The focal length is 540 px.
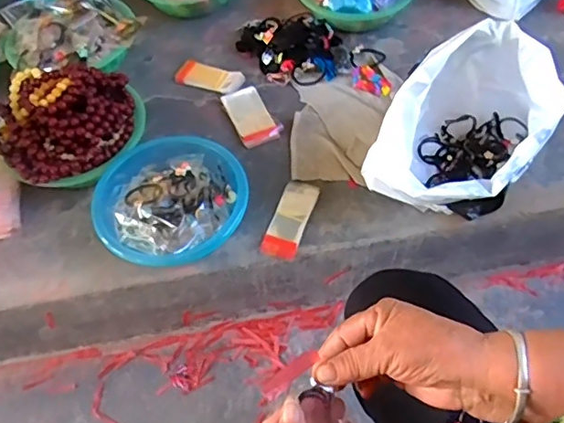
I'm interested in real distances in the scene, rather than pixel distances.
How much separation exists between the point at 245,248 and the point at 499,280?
474 millimetres

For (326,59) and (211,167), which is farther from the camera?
(326,59)

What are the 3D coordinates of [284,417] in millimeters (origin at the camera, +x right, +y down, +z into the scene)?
(2, 143, 373)

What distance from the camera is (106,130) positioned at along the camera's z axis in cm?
86.1

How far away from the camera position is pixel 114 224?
0.780 m

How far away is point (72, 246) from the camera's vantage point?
86.2cm

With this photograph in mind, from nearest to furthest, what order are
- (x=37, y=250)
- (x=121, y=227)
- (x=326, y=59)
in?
1. (x=121, y=227)
2. (x=37, y=250)
3. (x=326, y=59)

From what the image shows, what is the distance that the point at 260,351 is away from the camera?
929 millimetres

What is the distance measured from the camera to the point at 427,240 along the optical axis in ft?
2.768

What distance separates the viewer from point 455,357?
354 millimetres

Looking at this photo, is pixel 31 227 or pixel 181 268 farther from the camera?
pixel 31 227

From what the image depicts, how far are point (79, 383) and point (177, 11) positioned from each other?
759 millimetres

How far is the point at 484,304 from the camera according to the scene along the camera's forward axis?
3.160ft

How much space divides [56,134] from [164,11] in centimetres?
45.3

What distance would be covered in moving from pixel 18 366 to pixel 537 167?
949mm

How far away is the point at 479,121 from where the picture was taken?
927 mm

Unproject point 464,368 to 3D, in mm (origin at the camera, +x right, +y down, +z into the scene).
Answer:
(120, 103, 352)

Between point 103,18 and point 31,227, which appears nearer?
point 31,227

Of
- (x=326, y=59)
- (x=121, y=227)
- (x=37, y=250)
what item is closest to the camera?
(x=121, y=227)

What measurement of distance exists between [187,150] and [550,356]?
0.635 metres

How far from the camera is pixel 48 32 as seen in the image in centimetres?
101.7

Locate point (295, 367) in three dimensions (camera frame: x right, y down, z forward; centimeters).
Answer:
(1.0, 11.2, 38.7)

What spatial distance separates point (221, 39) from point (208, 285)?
531 mm
